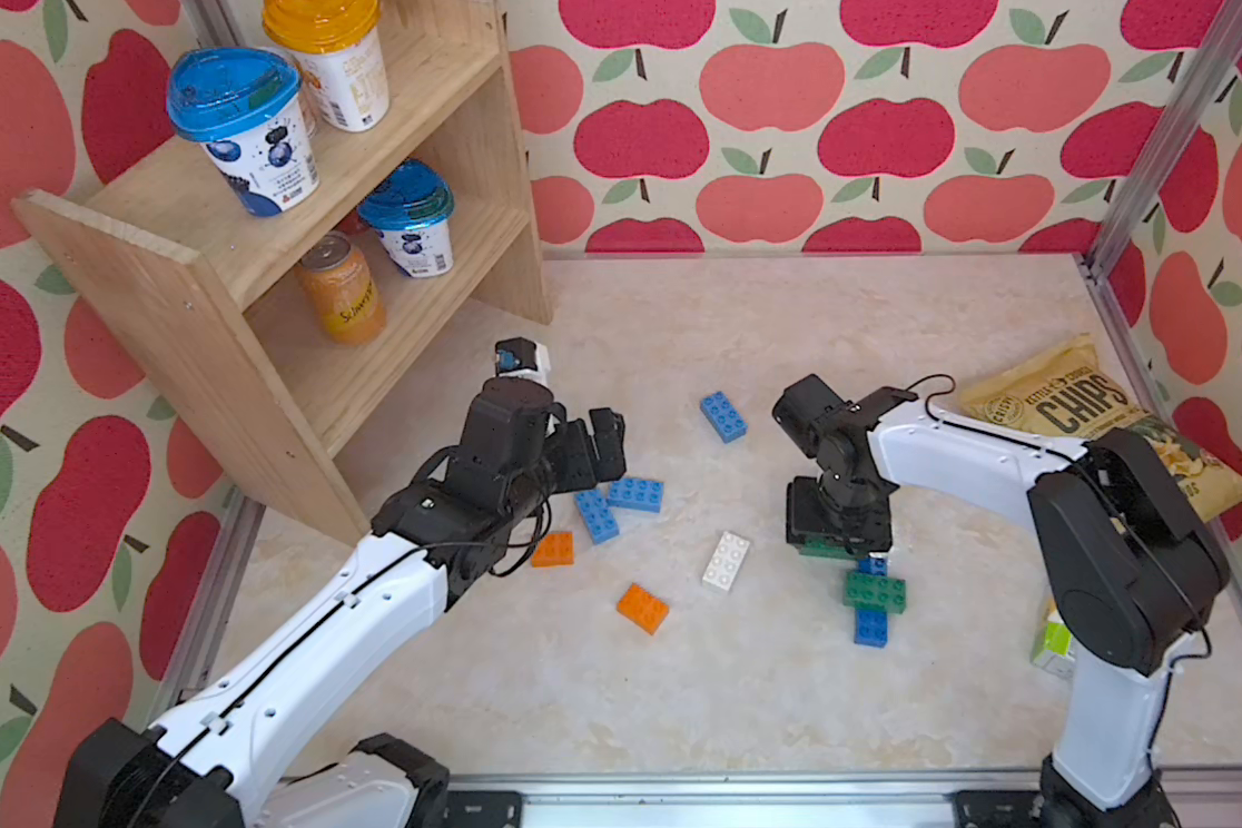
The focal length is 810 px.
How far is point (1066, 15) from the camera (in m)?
0.99
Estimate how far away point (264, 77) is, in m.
0.61
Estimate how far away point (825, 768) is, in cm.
80.0
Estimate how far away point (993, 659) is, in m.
0.86
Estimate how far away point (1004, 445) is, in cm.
59.0
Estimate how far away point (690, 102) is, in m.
1.08
